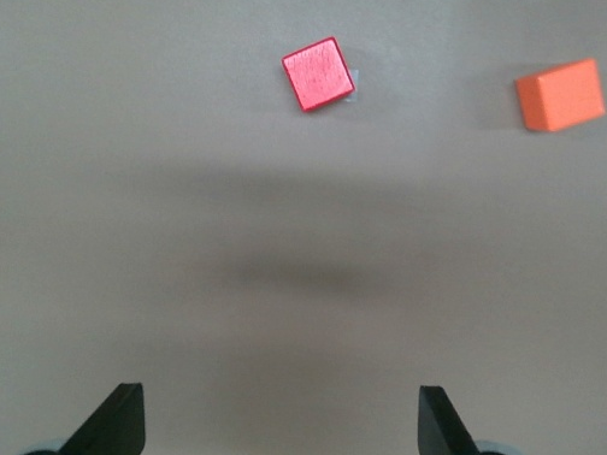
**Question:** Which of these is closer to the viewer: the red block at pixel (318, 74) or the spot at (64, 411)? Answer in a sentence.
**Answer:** Looking at the red block at pixel (318, 74) and the spot at (64, 411), the camera sits closer to the red block at pixel (318, 74).

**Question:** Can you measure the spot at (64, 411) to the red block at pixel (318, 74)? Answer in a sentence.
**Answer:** Taking depth into account, the spot at (64, 411) and the red block at pixel (318, 74) are 47.0cm apart.

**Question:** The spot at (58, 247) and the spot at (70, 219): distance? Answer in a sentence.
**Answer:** Between the spot at (58, 247) and the spot at (70, 219), the distance is 3.4cm.

